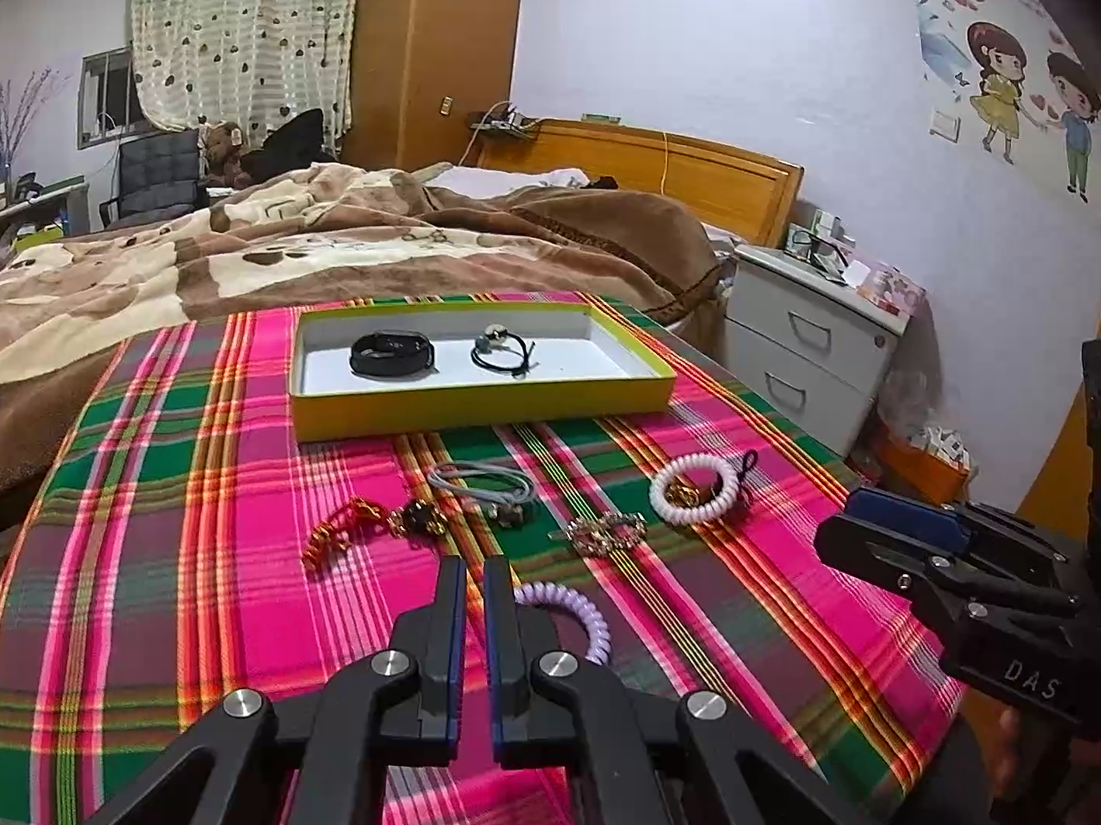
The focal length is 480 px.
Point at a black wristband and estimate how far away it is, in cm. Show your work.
Pixel: (388, 352)
Edge pixels: (351, 354), (434, 354)
Apparent size = 434 − 351 = 83 px
True size ≈ 6.5 cm
Depth = focal length × true size / apparent size = 480 × 6.5 / 83 = 37.6 cm
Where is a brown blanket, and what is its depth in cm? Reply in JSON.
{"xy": [323, 233], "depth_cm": 101.8}
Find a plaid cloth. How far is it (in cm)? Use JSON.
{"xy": [155, 573], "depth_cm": 18.7}
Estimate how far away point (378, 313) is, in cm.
40.1
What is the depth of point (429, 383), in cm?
35.5
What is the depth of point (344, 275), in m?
0.727
